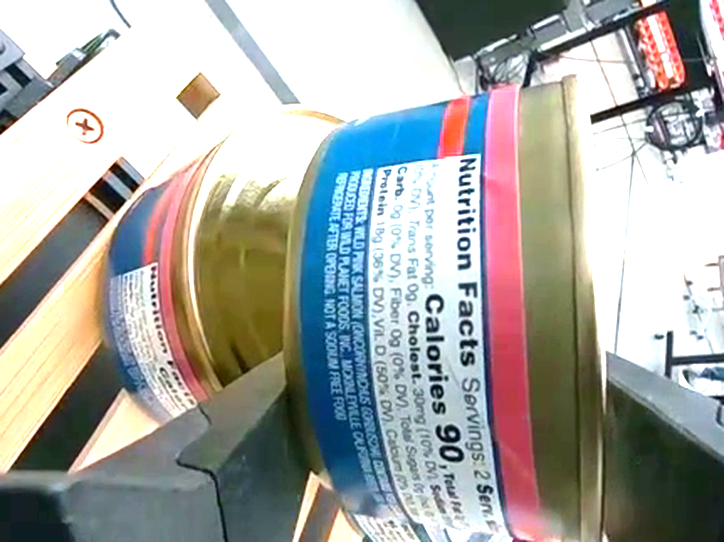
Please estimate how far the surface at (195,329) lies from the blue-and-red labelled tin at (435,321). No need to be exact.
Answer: Around 0.05 meters
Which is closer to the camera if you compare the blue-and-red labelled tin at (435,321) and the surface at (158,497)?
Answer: The surface at (158,497)
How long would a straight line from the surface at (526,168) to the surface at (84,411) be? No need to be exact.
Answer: Around 0.12 meters
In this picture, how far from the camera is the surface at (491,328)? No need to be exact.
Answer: Around 0.08 meters
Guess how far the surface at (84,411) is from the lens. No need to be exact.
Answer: Around 0.13 meters
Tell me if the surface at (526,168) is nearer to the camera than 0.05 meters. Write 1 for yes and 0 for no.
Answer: 0
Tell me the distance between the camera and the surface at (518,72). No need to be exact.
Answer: Around 2.88 meters
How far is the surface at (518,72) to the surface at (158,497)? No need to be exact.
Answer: Around 3.16 meters
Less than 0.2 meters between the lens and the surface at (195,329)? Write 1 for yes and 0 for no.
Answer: 1
